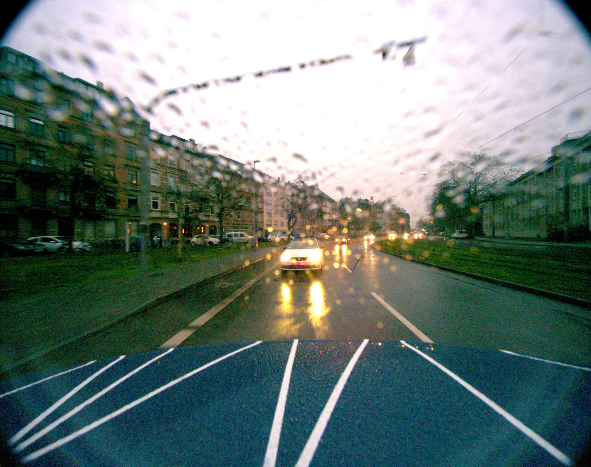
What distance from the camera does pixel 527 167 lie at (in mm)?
34916

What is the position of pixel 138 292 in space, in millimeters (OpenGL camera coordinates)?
(-4073, -1465, -5354)

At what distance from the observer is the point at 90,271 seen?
932 centimetres

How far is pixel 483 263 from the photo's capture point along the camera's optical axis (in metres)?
9.88

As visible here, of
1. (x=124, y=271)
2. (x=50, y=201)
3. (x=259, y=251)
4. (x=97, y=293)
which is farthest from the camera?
(x=50, y=201)

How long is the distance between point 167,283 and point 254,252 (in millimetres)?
11235

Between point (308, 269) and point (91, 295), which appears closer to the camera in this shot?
point (91, 295)

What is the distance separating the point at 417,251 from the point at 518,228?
46.7 metres

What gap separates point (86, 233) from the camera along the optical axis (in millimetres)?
25434

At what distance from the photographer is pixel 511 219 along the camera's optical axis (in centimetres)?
4793

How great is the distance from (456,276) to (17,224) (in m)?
41.5

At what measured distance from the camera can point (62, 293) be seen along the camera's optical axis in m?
5.90

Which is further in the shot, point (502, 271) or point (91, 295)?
point (502, 271)

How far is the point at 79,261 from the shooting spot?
12.4 m

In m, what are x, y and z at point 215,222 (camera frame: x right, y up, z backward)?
(-16.08, 2.60, -40.98)

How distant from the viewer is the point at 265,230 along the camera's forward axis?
53.9 m

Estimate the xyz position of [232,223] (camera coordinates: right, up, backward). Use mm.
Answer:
(-13771, 2581, -44761)

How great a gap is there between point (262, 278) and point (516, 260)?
12.8 m

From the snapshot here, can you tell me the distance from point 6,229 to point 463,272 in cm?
4189

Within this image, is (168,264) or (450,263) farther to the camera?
(168,264)

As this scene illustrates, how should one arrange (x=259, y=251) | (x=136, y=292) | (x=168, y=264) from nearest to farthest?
(x=136, y=292), (x=168, y=264), (x=259, y=251)

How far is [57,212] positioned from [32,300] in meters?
26.6

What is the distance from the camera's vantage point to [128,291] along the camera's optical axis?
6.05 m
